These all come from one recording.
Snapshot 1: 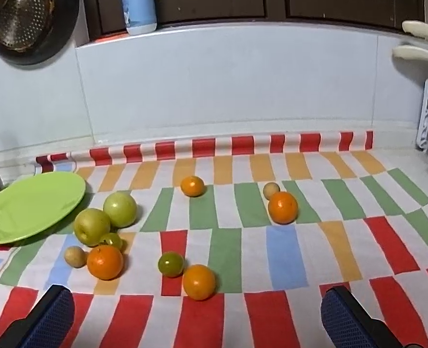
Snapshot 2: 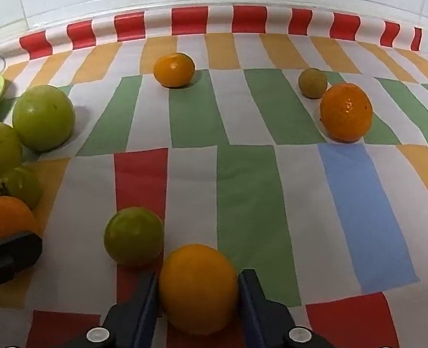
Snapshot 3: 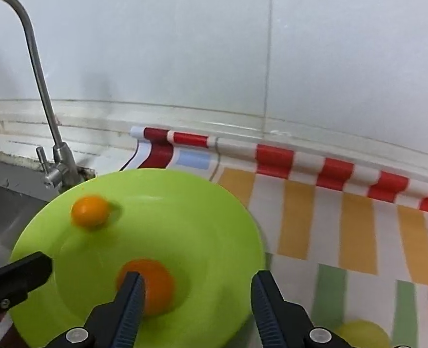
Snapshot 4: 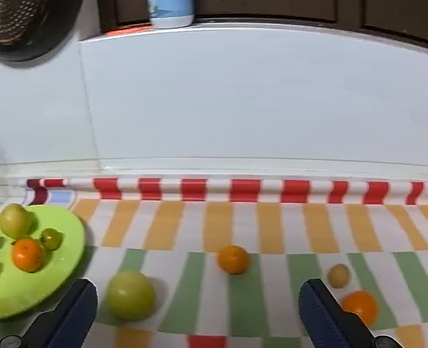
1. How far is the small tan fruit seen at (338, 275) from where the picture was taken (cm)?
28.6 cm.
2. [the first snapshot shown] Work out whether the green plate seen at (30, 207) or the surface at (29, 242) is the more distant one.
The green plate seen at (30, 207).
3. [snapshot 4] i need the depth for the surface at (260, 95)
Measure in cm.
39.0 cm.
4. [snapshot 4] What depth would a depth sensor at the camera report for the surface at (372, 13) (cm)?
37.4 cm.
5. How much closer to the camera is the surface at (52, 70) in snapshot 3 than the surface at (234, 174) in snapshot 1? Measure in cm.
14.1 cm.
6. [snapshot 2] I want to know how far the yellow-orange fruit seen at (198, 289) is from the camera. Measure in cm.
10.2 cm.
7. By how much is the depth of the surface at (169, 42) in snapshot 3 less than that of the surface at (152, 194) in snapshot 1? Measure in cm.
16.5 cm.
